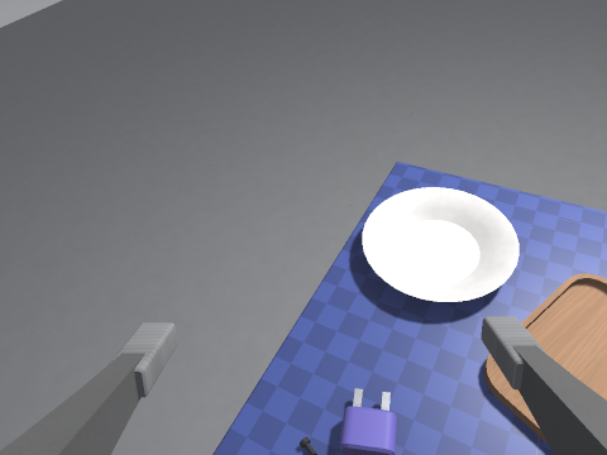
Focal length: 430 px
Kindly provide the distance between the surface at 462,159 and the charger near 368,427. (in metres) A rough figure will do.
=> approximately 1.9 m
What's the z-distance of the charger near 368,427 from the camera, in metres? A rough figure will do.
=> approximately 0.3 m
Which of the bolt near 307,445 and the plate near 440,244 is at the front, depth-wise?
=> the bolt
